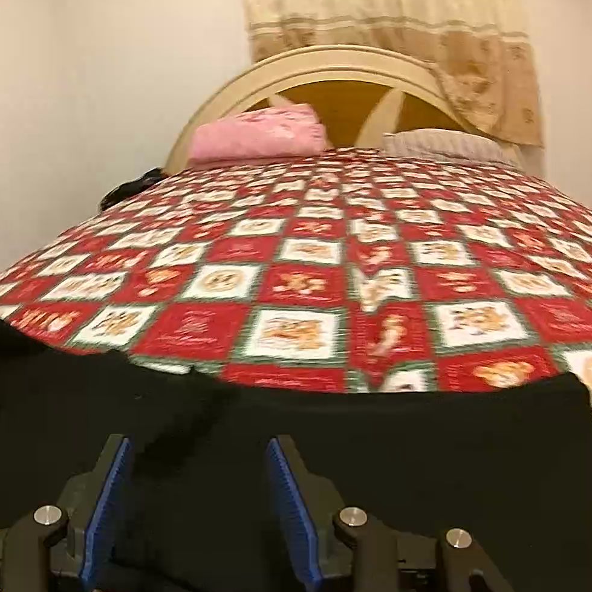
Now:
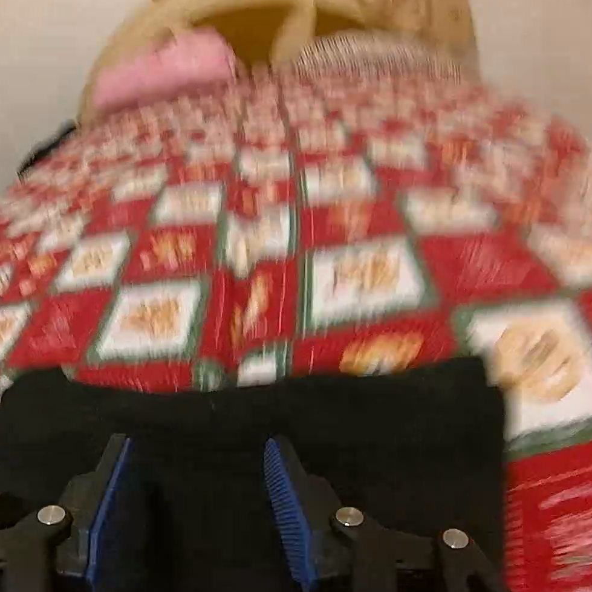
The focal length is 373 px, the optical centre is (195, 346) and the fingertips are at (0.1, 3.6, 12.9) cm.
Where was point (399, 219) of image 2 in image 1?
[497, 284]
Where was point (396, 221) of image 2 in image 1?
[495, 285]
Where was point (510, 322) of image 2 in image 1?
[590, 355]
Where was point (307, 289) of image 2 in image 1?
[435, 325]
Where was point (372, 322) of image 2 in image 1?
[493, 351]
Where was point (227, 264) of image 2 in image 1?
[358, 300]
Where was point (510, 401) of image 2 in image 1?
out of view
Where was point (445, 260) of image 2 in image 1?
[538, 315]
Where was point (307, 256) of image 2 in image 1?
[429, 302]
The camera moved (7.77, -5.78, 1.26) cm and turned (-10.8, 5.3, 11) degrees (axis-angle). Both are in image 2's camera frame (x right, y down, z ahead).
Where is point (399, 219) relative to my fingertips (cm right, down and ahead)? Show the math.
Same point in image 1: (497, 284)
Lens distortion: too large to triangulate
Depth ≈ 25.7 cm
Right of the camera ≈ 16.5 cm
Down from the camera ≈ -10.3 cm
From the fingertips = (right, down, depth) − fingertips = (16.5, -10.3, 25.7) − (0.1, 3.6, 12.9) = (16.4, -13.9, 12.8) cm
Between the fingers? no
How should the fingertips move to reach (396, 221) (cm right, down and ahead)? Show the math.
Same point in image 1: (495, 285)
Lens distortion: too large to triangulate
Depth ≈ 25.5 cm
Right of the camera ≈ 16.1 cm
Down from the camera ≈ -10.0 cm
From the fingertips = (right, down, depth) − fingertips = (16.1, -10.0, 25.5) − (0.1, 3.6, 12.9) = (16.0, -13.6, 12.6) cm
Between the fingers? no
